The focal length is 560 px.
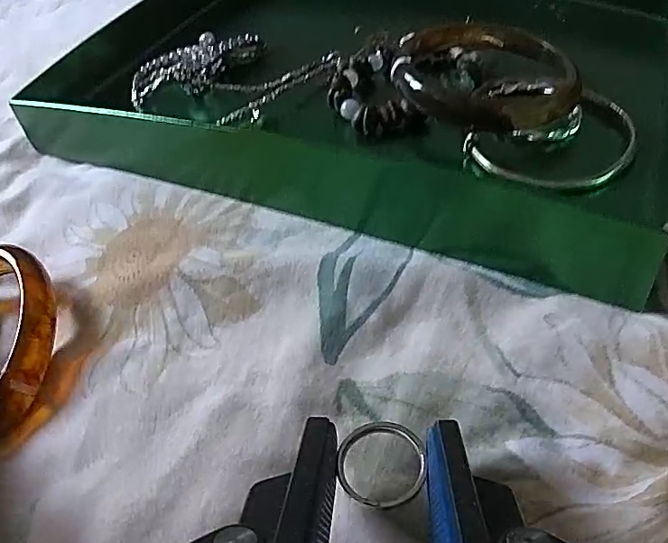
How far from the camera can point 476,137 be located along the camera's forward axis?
197 millimetres

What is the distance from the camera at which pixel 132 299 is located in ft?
0.585

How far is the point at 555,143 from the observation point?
19.2 cm

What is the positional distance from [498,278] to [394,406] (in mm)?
50

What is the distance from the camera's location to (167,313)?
6.75 inches

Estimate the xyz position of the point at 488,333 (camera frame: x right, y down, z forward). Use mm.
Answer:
(42, 17, 146)

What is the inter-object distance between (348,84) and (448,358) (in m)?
0.139

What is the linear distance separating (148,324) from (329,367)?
0.063m

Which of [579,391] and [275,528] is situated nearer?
[275,528]

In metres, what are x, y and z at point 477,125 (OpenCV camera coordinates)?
(0.051, -0.053, 0.193)

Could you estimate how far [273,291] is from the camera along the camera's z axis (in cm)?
16.9

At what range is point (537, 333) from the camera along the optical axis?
143 mm

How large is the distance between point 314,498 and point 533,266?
0.313 ft

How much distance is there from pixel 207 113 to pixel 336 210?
0.357 ft

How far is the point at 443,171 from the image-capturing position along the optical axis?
0.484ft

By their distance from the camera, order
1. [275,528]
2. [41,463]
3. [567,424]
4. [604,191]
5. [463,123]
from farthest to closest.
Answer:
[463,123] → [604,191] → [41,463] → [567,424] → [275,528]

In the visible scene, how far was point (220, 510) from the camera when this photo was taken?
4.99 inches

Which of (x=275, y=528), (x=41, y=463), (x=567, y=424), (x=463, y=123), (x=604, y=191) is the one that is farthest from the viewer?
(x=463, y=123)

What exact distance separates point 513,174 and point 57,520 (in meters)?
0.182

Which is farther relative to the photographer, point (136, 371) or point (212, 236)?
point (212, 236)

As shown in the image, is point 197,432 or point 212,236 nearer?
point 197,432

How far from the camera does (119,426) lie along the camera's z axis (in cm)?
14.8

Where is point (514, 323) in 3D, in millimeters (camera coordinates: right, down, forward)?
(49, 14, 147)
